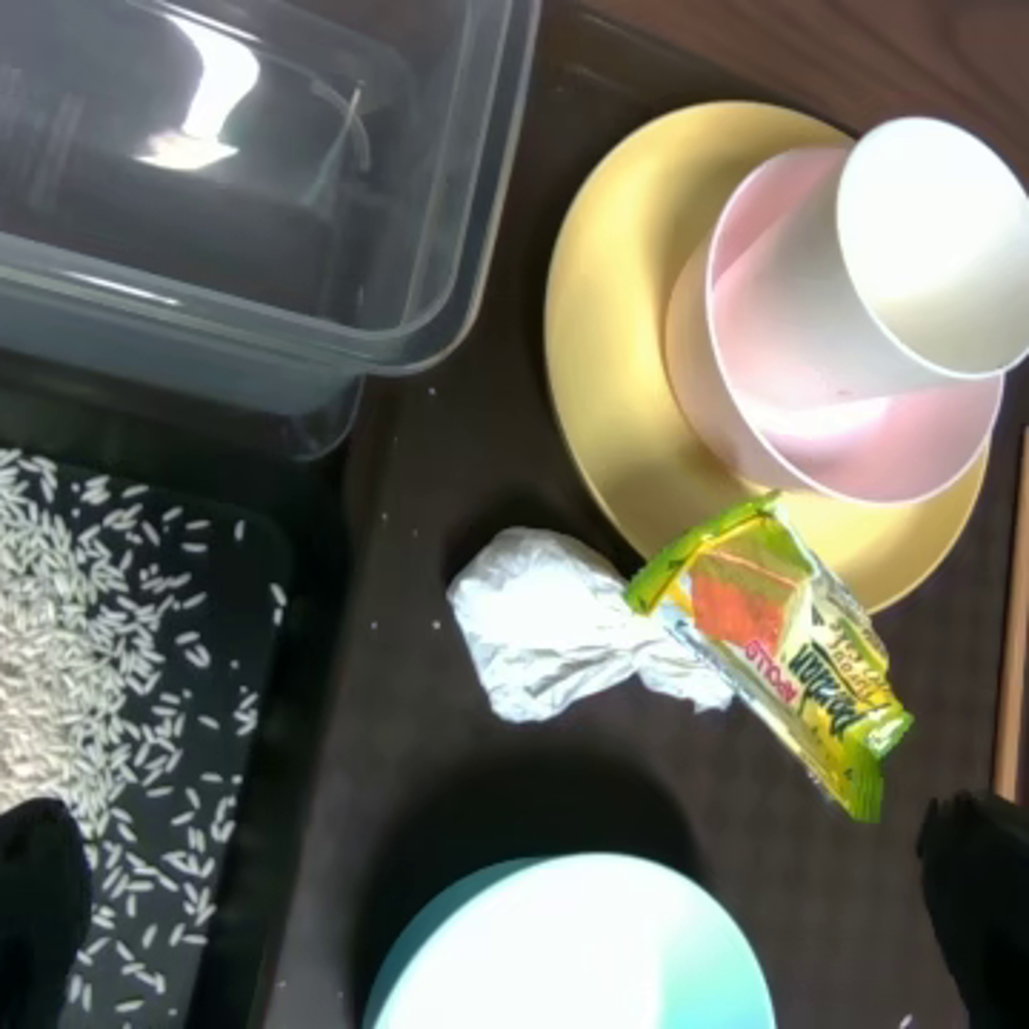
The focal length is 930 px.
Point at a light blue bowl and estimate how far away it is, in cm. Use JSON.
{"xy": [578, 941], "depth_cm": 27.4}
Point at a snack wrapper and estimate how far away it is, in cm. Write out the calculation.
Position in the image: (741, 590)
Edge pixels: (748, 706), (851, 598)
Apparent size = sqrt((851 - 748)^2 + (706 - 598)^2) = 149 px
Physical size: about 4.8 cm
Distance from the camera = focal length * physical size / apparent size = 930 * 4.8 / 149 = 30.0 cm
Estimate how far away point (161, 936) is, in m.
0.25
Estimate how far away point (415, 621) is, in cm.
28.1
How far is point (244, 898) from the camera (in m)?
0.25
